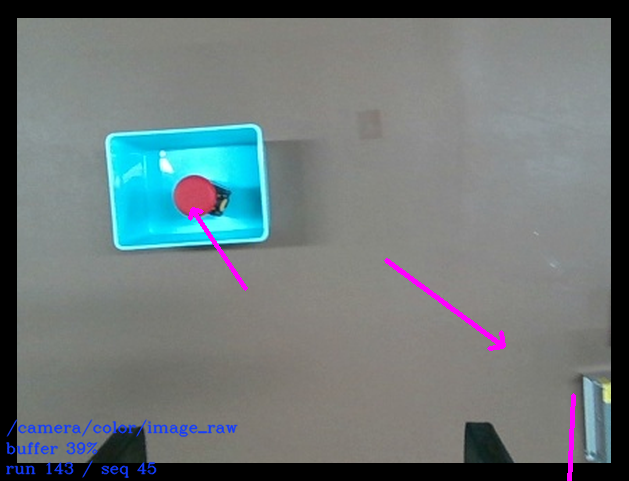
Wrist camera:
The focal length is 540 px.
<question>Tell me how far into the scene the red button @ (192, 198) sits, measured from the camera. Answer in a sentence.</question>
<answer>Measured from the camera, the red button @ (192, 198) is 50.5 centimetres away.</answer>
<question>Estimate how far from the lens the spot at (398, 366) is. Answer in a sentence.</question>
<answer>Along the camera's viewing axis, the spot at (398, 366) is 58.5 centimetres out.</answer>
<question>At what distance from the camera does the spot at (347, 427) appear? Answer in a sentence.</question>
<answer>The spot at (347, 427) sits 59.4 centimetres from the camera.</answer>
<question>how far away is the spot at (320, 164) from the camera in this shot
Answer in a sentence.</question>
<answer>In this image, the depth of the spot at (320, 164) is roughly 57.0 centimetres.</answer>
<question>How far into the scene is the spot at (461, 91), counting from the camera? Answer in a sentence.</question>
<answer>From the lens, the spot at (461, 91) is about 55.5 centimetres away.</answer>
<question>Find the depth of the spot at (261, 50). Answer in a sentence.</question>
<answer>The estimated depth of the spot at (261, 50) from the camera is 56.2 centimetres.</answer>
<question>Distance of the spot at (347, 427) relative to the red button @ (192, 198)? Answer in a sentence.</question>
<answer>The Euclidean distance from the red button @ (192, 198) to the spot at (347, 427) measures 30.1 centimetres.</answer>
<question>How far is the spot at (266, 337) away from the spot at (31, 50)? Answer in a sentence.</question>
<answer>The real-world distance between the spot at (266, 337) and the spot at (31, 50) is approximately 39.1 centimetres.</answer>
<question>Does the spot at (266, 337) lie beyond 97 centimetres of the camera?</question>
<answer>Nope.</answer>
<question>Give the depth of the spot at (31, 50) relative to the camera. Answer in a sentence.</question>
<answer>The scene depth at the spot at (31, 50) is 57.5 centimetres.</answer>
